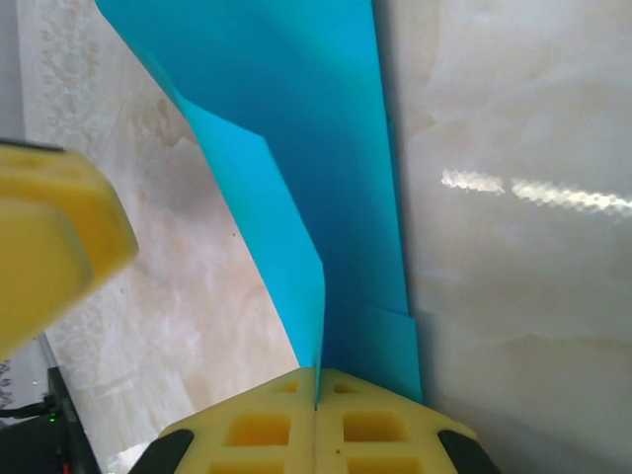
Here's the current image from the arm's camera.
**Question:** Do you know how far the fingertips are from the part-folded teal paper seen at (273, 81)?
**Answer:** The fingertips are 7.5 cm from the part-folded teal paper seen at (273, 81).

